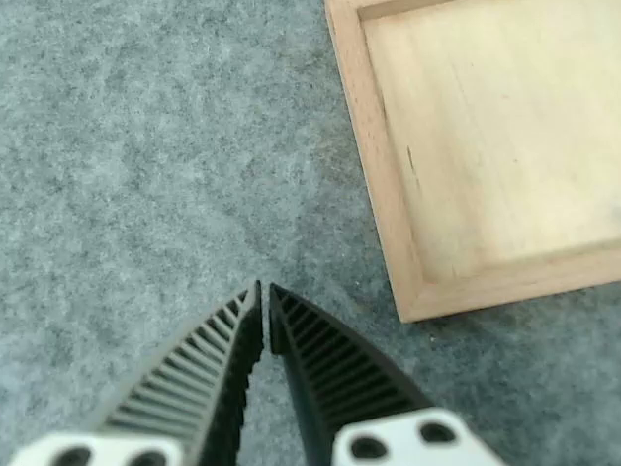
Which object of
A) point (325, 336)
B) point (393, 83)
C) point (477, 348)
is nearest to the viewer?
point (325, 336)

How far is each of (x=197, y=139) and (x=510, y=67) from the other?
106mm

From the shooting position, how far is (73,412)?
0.14m

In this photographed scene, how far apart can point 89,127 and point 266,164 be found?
2.59 inches

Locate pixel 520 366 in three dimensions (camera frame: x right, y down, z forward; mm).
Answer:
(60, 38, 128)

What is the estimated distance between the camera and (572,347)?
12.7cm

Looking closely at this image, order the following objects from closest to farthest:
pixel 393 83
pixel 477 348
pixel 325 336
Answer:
pixel 325 336
pixel 477 348
pixel 393 83

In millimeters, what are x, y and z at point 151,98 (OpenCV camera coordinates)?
(-56, -47, 158)

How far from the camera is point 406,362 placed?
13.1 cm

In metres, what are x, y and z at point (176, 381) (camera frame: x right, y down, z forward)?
(-0.027, 0.029, 0.088)

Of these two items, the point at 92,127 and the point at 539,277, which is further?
the point at 92,127

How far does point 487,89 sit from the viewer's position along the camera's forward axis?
0.479 feet

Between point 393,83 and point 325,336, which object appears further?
point 393,83

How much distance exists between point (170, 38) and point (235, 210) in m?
0.07

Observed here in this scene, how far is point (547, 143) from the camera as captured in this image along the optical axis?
14.0cm

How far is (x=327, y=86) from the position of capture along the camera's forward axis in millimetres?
152

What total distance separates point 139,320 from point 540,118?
0.14 m

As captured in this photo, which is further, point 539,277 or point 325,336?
point 539,277

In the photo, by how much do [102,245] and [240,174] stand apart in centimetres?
5.1

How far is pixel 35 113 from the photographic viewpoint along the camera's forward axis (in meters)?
0.16

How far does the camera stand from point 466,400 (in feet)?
0.42

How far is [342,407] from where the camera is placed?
0.268 feet

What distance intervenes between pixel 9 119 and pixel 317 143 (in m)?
0.11
